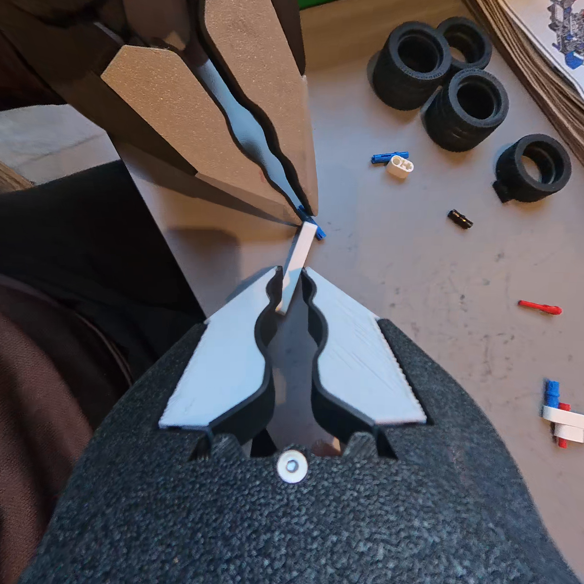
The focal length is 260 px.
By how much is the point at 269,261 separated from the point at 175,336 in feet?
0.47

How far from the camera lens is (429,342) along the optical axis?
0.16m

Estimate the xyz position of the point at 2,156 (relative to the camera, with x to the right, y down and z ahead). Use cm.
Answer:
(-87.3, -40.7, 81.9)

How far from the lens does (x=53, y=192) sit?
26.6 cm

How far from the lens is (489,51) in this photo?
0.18 meters

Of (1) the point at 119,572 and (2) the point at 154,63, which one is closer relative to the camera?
(1) the point at 119,572

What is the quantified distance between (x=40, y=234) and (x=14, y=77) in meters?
0.13

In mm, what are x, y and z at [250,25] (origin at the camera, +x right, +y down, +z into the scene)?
(-14, -94, 96)

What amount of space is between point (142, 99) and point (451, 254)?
0.18m

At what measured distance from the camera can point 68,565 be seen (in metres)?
0.04

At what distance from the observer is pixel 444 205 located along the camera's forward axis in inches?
6.94

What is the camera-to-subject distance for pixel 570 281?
0.18m

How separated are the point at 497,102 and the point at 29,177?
1.15m

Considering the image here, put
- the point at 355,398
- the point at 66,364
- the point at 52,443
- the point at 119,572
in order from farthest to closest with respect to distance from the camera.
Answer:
the point at 66,364, the point at 52,443, the point at 355,398, the point at 119,572

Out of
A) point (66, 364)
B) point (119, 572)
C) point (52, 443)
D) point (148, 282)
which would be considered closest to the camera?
point (119, 572)

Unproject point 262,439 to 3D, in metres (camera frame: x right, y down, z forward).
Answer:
(-0.020, 0.106, 0.186)

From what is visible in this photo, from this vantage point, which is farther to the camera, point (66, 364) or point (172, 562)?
point (66, 364)

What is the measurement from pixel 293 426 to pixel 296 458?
98 mm

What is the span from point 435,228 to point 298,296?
0.10m

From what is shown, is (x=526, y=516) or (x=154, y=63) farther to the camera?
(x=154, y=63)

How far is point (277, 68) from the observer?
10.5 cm

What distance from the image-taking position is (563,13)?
19.6 cm

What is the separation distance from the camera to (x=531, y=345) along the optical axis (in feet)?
0.55
